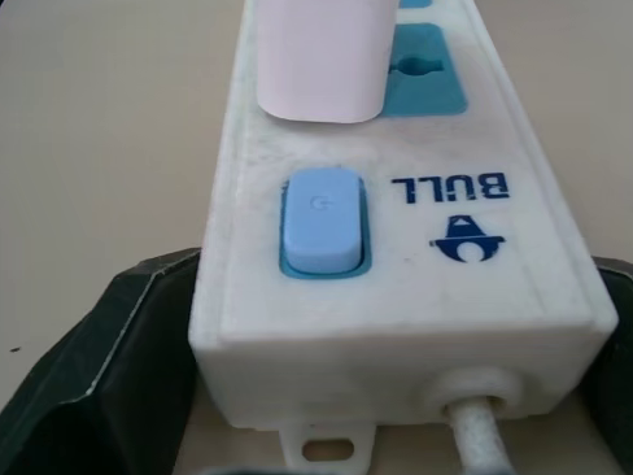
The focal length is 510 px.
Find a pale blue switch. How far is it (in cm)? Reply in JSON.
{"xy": [322, 200], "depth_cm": 7.4}
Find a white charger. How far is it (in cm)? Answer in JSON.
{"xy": [468, 308], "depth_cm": 6.5}
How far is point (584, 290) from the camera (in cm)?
6.7
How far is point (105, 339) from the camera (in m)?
0.063
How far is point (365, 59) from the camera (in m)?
0.080
